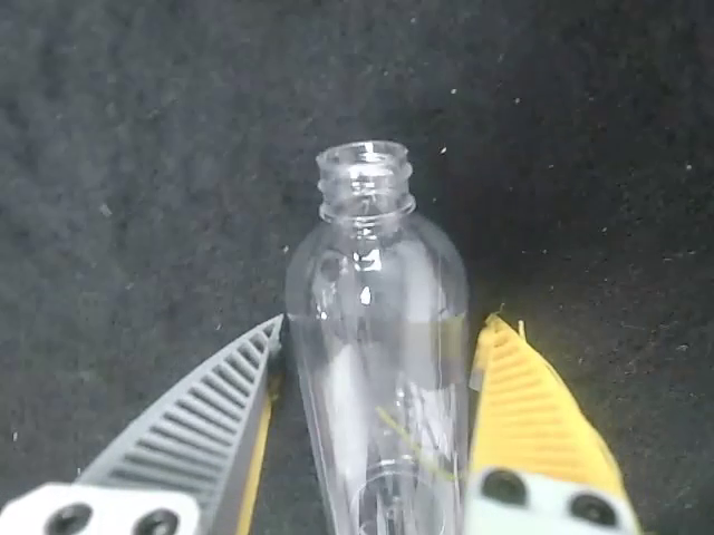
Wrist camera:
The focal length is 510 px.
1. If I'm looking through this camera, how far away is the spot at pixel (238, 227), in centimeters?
12.7
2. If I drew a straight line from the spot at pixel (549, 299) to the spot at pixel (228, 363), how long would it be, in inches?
3.4
